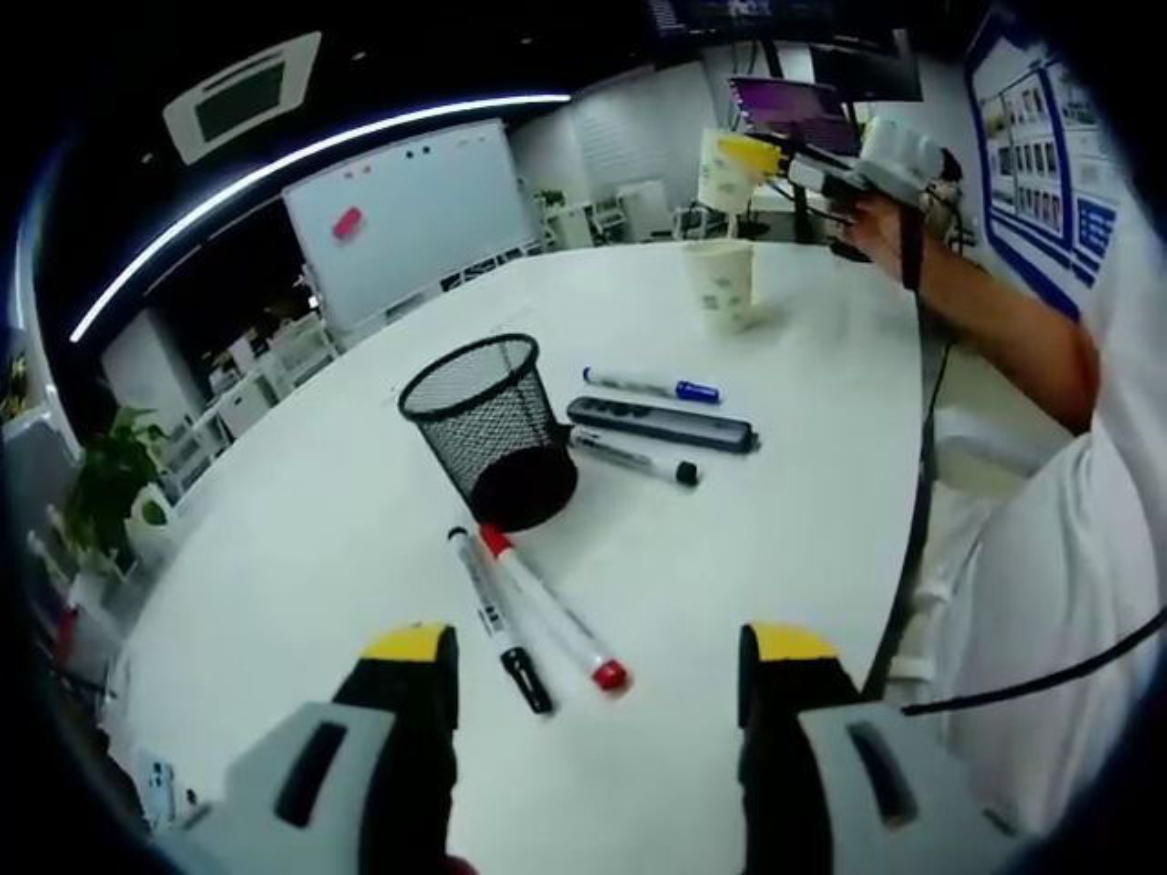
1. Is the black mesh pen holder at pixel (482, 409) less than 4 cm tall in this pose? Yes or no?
no
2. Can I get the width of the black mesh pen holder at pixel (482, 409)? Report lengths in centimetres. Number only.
7.0
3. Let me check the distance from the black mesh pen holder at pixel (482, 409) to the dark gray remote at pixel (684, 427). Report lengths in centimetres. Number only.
13.8
